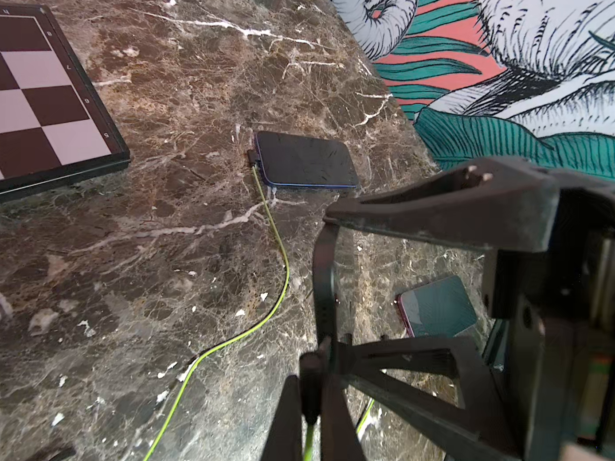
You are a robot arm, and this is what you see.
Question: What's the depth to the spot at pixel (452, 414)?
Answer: Approx. 12.2 centimetres.

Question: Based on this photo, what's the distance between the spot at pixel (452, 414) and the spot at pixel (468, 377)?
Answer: Approx. 2.5 centimetres.

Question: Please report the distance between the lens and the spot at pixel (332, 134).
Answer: Approx. 44.6 centimetres.

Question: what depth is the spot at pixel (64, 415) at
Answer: Approx. 19.4 centimetres.

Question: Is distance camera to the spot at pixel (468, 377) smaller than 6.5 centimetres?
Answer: No.

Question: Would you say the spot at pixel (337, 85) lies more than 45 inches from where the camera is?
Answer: No.

